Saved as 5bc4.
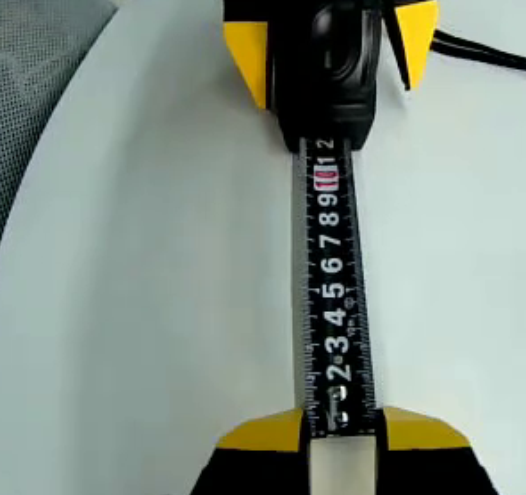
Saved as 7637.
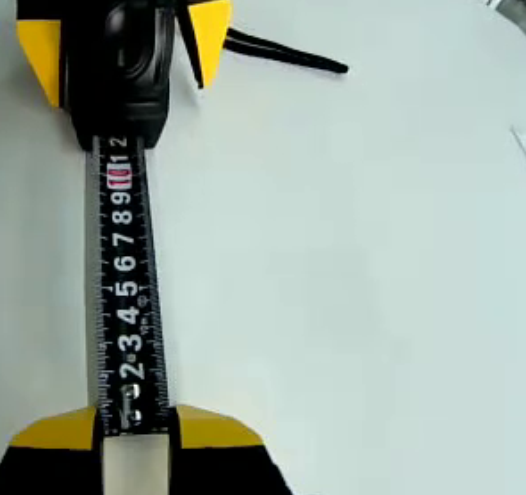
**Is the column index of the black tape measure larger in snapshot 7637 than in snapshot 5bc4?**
No

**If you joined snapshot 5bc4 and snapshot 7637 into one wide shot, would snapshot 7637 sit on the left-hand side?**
No

